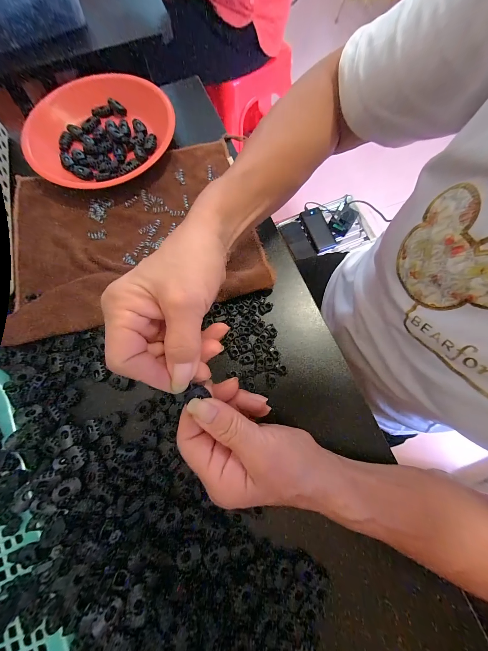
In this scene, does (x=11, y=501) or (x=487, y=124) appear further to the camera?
(x=11, y=501)

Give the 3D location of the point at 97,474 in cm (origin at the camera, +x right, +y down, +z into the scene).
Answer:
(-13.6, 13.8, 21.4)

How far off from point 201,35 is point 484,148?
830 millimetres

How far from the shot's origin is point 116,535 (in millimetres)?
191

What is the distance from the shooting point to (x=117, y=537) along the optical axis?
19.0 cm

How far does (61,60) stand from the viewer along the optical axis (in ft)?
1.323

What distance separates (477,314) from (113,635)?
36.8 centimetres

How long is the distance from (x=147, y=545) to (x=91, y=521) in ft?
0.167

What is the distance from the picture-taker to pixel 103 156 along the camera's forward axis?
308 millimetres

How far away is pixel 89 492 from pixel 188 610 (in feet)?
0.408

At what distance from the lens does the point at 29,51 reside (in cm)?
39.0

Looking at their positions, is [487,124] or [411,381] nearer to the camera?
[487,124]

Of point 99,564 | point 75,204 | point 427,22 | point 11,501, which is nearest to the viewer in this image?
point 427,22

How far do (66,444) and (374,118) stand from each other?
41.8cm

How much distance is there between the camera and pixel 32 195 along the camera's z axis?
0.307 meters

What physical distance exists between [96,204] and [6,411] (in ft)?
0.834

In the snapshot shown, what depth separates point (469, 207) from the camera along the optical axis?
0.558 ft

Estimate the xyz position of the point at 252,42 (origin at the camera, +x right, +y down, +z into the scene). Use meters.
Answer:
(0.025, -0.808, 0.660)

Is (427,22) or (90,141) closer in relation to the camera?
(427,22)

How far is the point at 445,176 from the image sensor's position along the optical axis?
0.595ft

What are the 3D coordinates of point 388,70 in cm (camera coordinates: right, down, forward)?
(11.1, -19.5, 17.7)

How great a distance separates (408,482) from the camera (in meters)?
0.191

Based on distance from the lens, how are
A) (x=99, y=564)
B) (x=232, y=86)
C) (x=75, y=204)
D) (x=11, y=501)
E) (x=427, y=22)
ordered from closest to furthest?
1. (x=427, y=22)
2. (x=99, y=564)
3. (x=11, y=501)
4. (x=75, y=204)
5. (x=232, y=86)
